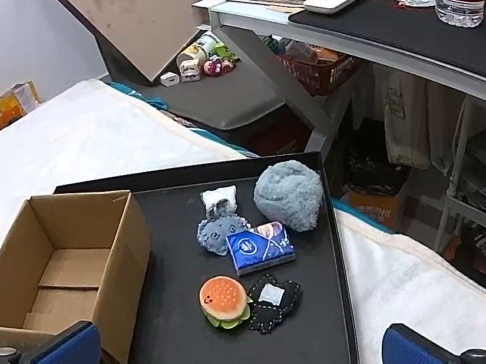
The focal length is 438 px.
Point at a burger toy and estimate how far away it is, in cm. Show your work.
Location: (225, 302)
Opposite edges: (203, 312), (246, 291)
Apparent span = √((246 - 203)² + (312 - 291)²) = 48 px
True span ≈ 5.0 cm
Distance from the camera = focal length × true span / apparent span = 438 × 5.0 / 48 = 45.6 cm
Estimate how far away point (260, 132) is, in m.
0.845
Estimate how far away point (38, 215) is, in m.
0.522
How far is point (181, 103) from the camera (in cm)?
87.9
